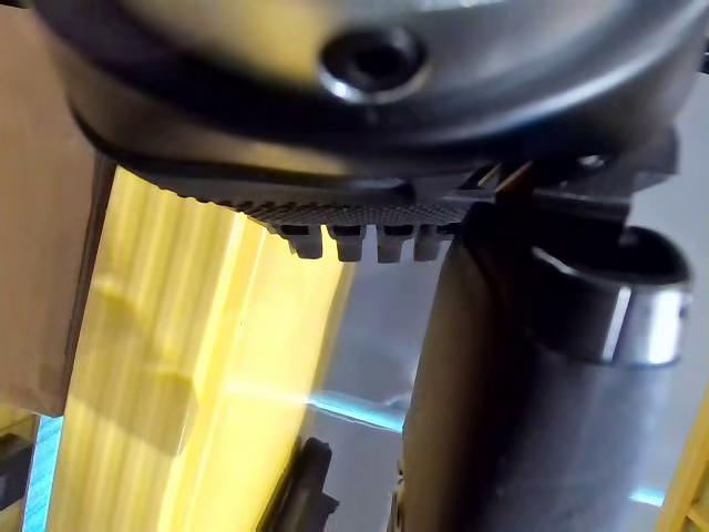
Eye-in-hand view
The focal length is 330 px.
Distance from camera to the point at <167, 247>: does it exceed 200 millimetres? no
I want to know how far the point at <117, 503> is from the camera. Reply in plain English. The z-distance from the camera to the point at <117, 503> is 138 millimetres.
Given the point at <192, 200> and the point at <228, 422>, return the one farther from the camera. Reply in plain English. Of the point at <192, 200> and the point at <228, 422>, the one with the larger depth is the point at <228, 422>.
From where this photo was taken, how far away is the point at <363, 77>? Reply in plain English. The distance between the lens and the point at <363, 77> is 41 millimetres.
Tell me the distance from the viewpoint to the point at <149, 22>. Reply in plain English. Looking through the camera, the point at <149, 22> is about 37 millimetres away.
